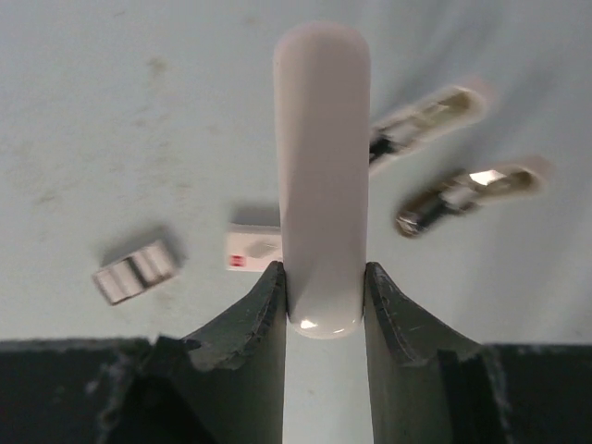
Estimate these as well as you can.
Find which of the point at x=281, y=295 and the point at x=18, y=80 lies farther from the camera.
the point at x=18, y=80

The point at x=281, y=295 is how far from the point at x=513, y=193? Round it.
approximately 19 cm

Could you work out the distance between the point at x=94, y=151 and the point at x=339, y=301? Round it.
approximately 24 cm

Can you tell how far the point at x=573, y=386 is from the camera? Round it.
approximately 3 cm

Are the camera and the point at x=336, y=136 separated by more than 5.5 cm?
yes

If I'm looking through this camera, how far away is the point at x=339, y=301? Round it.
approximately 13 cm

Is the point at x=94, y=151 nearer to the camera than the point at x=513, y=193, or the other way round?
the point at x=513, y=193

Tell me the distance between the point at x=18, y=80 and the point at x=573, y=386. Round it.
approximately 35 cm

